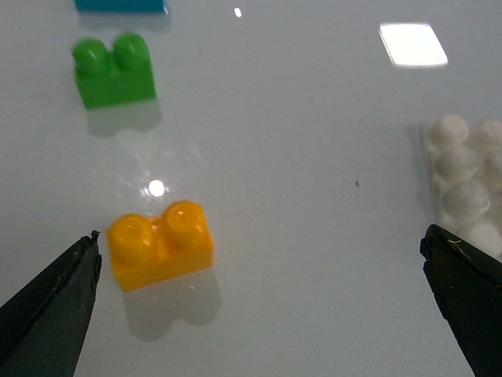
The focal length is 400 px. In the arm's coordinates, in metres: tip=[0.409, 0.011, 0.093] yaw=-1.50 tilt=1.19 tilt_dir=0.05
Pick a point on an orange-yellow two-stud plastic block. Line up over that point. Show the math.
Orange-yellow two-stud plastic block: pixel (160, 245)
Where the gripper would land: (208, 360)
Offset right in the image ≈ -0.033 m
Offset up in the image ≈ 0.053 m
Image right, in the arm's axes = (cos(yaw), sin(yaw)) = (cos(-1.50), sin(-1.50)) = (0.071, -0.997)
Image up, in the arm's axes = (-sin(yaw), cos(yaw)) = (0.997, 0.071)
Move = offset right × image right + offset up × image up = -0.033 × (0.071, -0.997) + 0.053 × (0.997, 0.071) = (0.050, 0.037) m
New position = tip + move = (0.409, 0.011) + (0.050, 0.037) = (0.459, 0.048) m
Length of the move = √(0.050² + 0.037²) = 0.062 m
Lined up before moving (within 0.02 m)? 0.062 ≥ 0.02, so no
